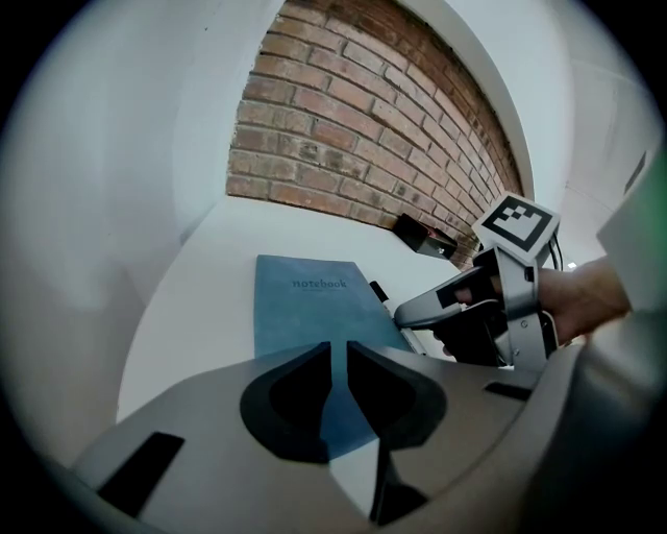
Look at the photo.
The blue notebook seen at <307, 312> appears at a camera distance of 15.2 cm.
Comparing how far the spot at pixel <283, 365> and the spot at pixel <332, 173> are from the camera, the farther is the spot at pixel <332, 173>.
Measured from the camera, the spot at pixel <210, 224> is 21.9 cm away.
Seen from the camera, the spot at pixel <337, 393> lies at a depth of 11.1 cm.
